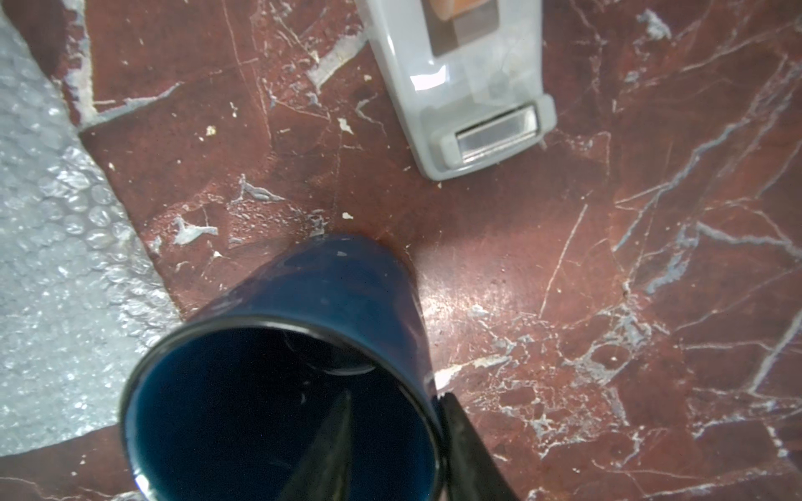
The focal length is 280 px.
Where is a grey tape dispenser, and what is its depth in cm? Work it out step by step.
Location: (473, 87)
Opposite edges: (389, 91), (541, 72)
Size in pixels = √((541 − 389)² + (91 − 72)²) = 153 px
True size ≈ 5.5 cm
Distance = focal length × true size / size in pixels = 280 × 5.5 / 153 = 10.1 cm
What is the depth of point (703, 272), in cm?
14.6
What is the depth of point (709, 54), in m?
0.120
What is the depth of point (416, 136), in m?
0.111
